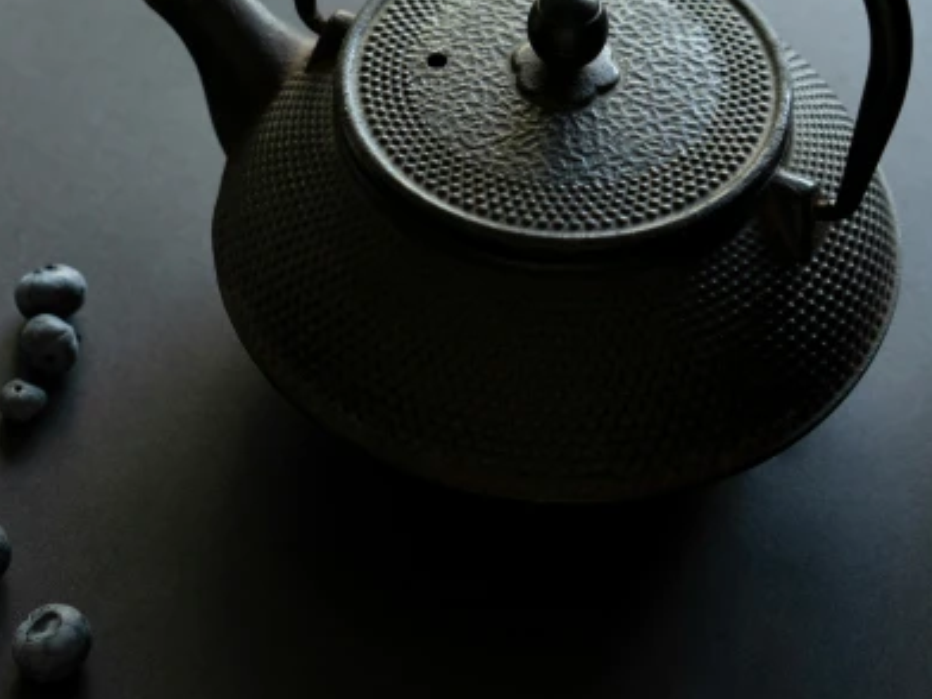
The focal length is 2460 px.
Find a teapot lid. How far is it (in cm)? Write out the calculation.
Position in the image: (562, 91)
Edges: (338, 77), (785, 105)
Apparent size = √((785 − 338)² + (105 − 77)²) = 448 px
Physical size ≈ 9.1 cm
Distance from the camera = focal length × physical size ÷ apparent size = 2460 × 9.1 ÷ 448 = 50.0 cm
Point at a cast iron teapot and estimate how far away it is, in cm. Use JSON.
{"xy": [548, 177], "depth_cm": 48.7}
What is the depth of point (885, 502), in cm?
55.7
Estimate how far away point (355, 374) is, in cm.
49.4
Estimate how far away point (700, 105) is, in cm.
50.0
